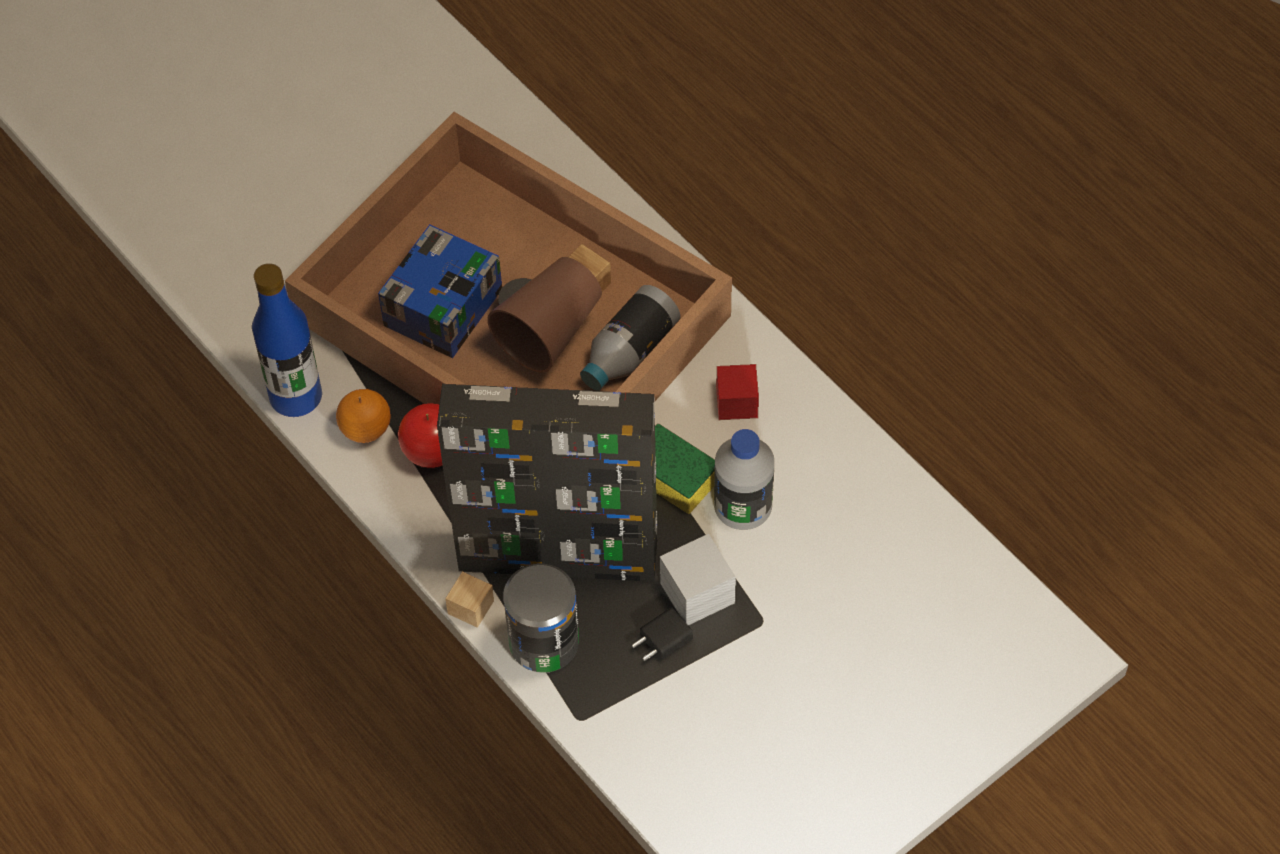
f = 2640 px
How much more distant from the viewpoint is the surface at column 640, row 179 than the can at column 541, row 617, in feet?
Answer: Approximately 4.8 feet.
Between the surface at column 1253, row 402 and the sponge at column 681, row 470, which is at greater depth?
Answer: The surface at column 1253, row 402.
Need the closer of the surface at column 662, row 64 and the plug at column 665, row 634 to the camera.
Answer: The plug at column 665, row 634.
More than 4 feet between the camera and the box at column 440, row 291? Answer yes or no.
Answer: Yes.
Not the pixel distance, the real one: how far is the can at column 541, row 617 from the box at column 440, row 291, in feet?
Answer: Approximately 1.5 feet.
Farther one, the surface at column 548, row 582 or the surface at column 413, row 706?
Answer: The surface at column 413, row 706.
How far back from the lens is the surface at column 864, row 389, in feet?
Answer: Approximately 12.9 feet.
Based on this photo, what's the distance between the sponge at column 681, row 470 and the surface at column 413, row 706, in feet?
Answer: Approximately 3.1 feet.
